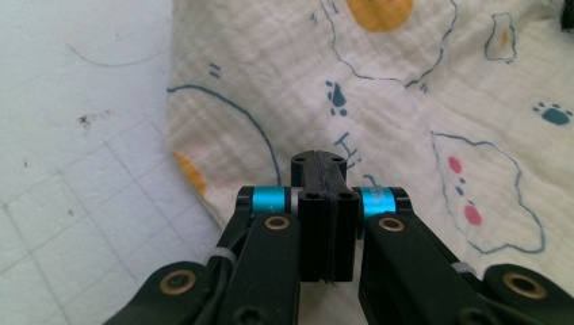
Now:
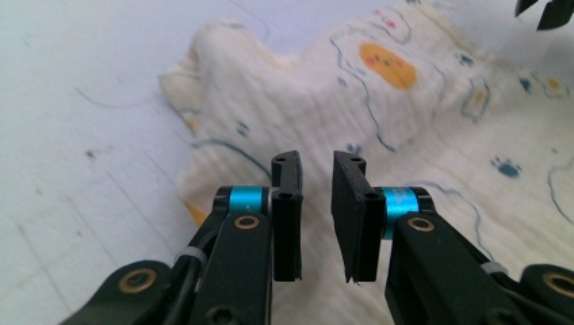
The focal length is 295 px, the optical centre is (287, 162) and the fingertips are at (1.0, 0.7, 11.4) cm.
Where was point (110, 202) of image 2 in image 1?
[106, 176]
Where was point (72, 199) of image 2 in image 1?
[63, 172]
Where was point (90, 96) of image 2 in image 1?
[85, 55]
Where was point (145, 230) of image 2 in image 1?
[146, 209]
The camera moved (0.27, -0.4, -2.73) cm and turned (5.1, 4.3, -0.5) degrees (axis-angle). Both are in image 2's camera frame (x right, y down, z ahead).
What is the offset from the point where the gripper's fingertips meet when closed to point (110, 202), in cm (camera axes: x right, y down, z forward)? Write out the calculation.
Same point in image 1: (106, 176)
Lens distortion: small
Corrected for the turn = (106, 176) rotated by (-5.1, -4.3, 0.5) degrees = (72, 202)
Parallax in x = 72 - 110 = -38 px
Pixels from centre = 72 - 287 = -215 px
Depth = (focal length · move right - pixels from centre · move ahead) / parallax = (295 · 0.27 - (-215) · (-2.73)) / (-38) = (79.65 - 586.95) / (-38) = -507.3 / (-38) = 13.3 cm
Right of the camera = (x - centre x) · depth / focal length = (110 - 287) · 13.3 / 295 = -8.0 cm
Down from the camera = (y - centre y) · depth / focal length = (202 - 162) · 13.3 / 295 = 1.8 cm
Offset = (right, down, depth) - fingertips = (-8.0, 1.8, 13.3) - (1.0, 0.7, 11.4) = (-9.0, 1.1, 1.9) cm
Between the fingers? no
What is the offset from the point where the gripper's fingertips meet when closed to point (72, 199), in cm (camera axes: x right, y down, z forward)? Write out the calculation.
Same point in image 1: (63, 172)
Lens distortion: small
Corrected for the turn = (63, 172) rotated by (-5.1, -4.3, 0.5) degrees = (24, 198)
Parallax in x = 24 - 72 = -48 px
Pixels from centre = 24 - 287 = -263 px
Depth = (focal length · move right - pixels from centre · move ahead) / parallax = (295 · 0.27 - (-263) · (-2.73)) / (-48) = (79.65 - 717.99) / (-48) = -638.34 / (-48) = 13.3 cm
Right of the camera = (x - centre x) · depth / focal length = (72 - 287) · 13.3 / 295 = -9.7 cm
Down from the camera = (y - centre y) · depth / focal length = (199 - 162) · 13.3 / 295 = 1.7 cm
Offset = (right, down, depth) - fingertips = (-9.7, 1.7, 13.3) - (1.0, 0.7, 11.4) = (-10.7, 1.0, 1.9) cm
Between the fingers? no
